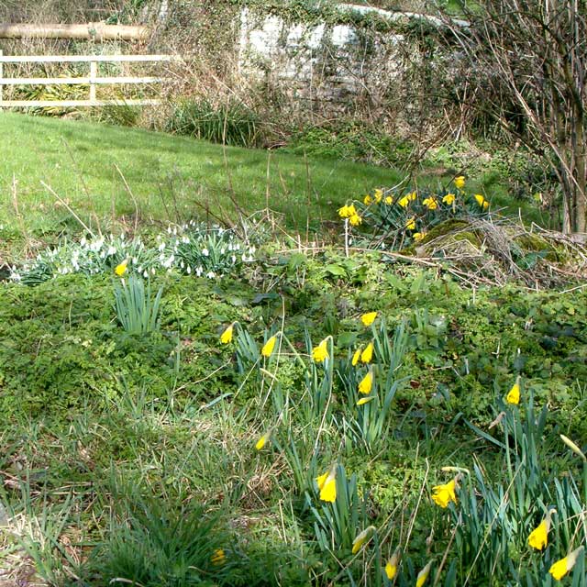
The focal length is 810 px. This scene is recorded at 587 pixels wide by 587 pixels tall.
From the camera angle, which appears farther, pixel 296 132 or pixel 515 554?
pixel 296 132

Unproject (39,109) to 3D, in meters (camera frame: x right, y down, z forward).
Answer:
(-4.76, -3.45, 15.17)

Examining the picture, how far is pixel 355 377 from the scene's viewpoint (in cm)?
323

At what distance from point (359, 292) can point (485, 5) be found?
97.1 inches

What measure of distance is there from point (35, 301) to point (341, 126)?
384 inches

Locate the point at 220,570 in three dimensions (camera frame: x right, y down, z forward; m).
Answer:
(-0.22, 0.84, 2.46)

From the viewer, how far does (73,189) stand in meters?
7.89

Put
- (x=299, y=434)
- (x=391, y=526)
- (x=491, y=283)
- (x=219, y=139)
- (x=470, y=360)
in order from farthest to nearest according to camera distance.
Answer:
(x=219, y=139) > (x=491, y=283) > (x=470, y=360) > (x=299, y=434) > (x=391, y=526)

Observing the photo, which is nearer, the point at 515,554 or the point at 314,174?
the point at 515,554

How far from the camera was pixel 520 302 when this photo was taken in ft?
14.7

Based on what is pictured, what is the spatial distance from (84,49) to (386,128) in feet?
22.6

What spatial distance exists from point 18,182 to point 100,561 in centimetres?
600

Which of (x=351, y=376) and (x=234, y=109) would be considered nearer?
(x=351, y=376)

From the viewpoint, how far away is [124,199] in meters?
7.51

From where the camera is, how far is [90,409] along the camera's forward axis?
3.43 meters

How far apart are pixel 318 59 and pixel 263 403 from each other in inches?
473

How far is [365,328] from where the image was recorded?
4031 millimetres

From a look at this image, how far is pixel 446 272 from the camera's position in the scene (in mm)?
5164

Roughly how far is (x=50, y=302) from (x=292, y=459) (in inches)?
81.5

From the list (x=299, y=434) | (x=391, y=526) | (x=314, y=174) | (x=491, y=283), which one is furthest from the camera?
(x=314, y=174)

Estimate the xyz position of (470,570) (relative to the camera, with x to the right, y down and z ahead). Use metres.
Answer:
(0.49, 0.76, 2.21)

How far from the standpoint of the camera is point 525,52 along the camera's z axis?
20.3 feet

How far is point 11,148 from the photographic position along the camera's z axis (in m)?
9.83
